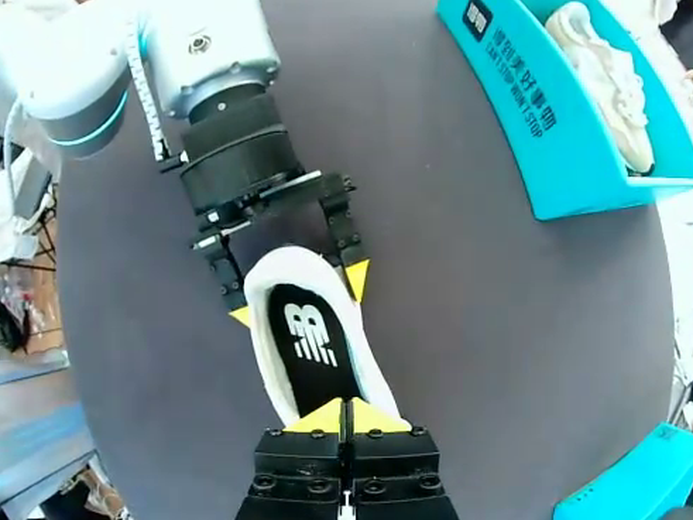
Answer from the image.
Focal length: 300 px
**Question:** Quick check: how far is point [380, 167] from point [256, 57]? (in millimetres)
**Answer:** Roughly 169 millimeters

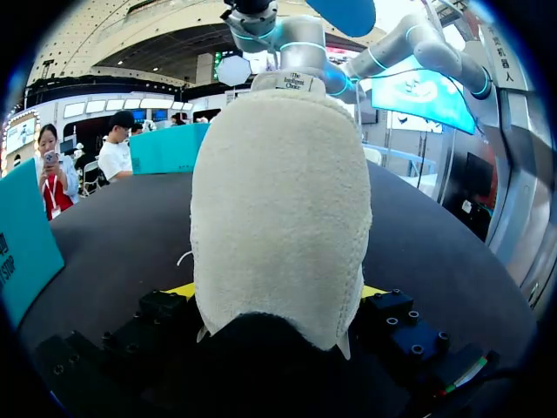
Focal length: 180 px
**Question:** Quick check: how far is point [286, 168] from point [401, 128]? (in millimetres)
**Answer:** Roughly 4739 millimeters

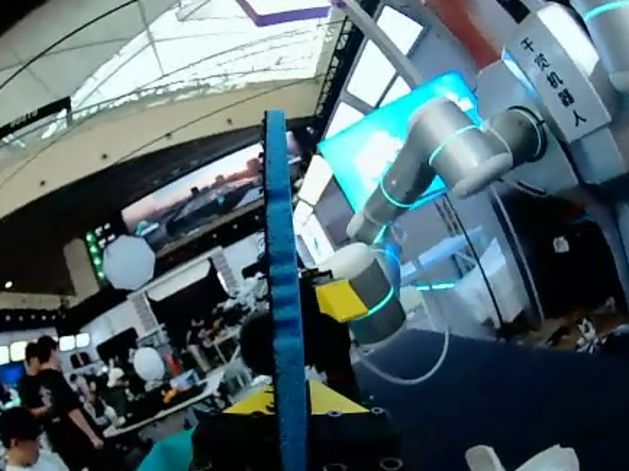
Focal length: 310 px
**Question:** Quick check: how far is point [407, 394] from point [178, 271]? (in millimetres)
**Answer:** Roughly 6582 millimeters

